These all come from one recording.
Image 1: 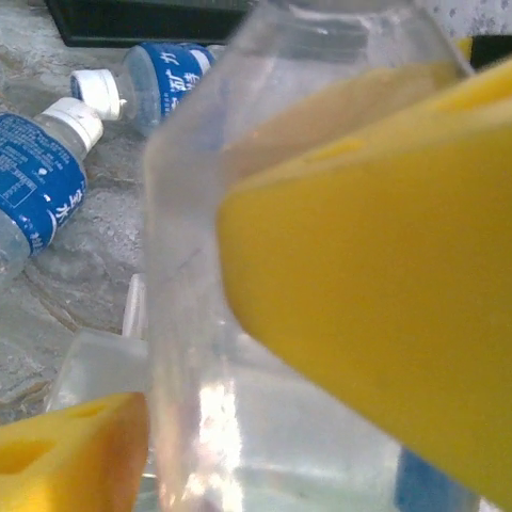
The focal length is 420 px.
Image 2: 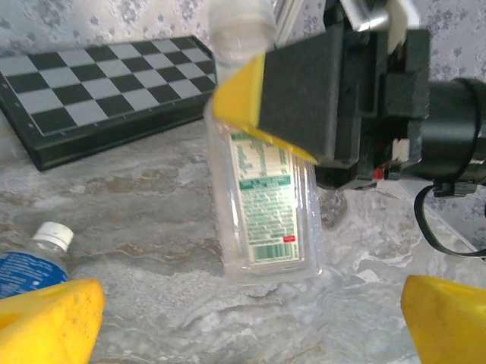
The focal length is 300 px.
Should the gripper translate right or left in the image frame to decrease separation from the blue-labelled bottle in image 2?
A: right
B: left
B
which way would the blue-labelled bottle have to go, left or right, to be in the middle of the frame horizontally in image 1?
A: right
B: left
A
